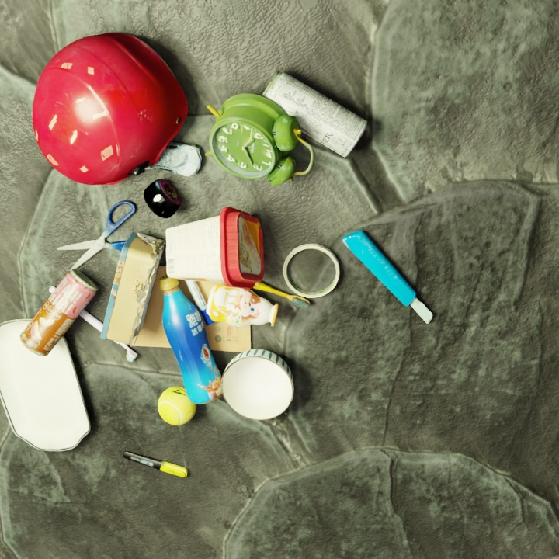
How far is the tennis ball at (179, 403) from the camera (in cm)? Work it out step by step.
Edge pixels: (176, 386), (176, 426)
Actual size ≈ 6.8 cm
Size in pixels = 426 − 386 = 40 px
Focal length ≈ 710 px
Distance = focal length × actual size / size in pixels = 710 × 6.8 / 40 = 120.7 cm
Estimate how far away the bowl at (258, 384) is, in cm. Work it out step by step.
Edge pixels: (221, 384), (293, 384)
Actual size ≈ 11.7 cm
Size in pixels = 293 − 221 = 72 px
Distance = focal length × actual size / size in pixels = 710 × 11.7 / 72 = 115.4 cm
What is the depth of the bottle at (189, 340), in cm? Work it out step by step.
Edge pixels: (165, 277), (207, 402)
Actual size ≈ 21.4 cm
Size in pixels = √((207 − 165)² + (402 − 277)²) = 132 px
Distance = focal length × actual size / size in pixels = 710 × 21.4 / 132 = 115.1 cm
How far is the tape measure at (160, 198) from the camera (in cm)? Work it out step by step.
Edge pixels: (150, 183), (174, 213)
Actual size ≈ 6.0 cm
Size in pixels = √((174 − 150)² + (213 − 183)²) = 38 px
Distance = focal length × actual size / size in pixels = 710 × 6.0 / 38 = 112.1 cm
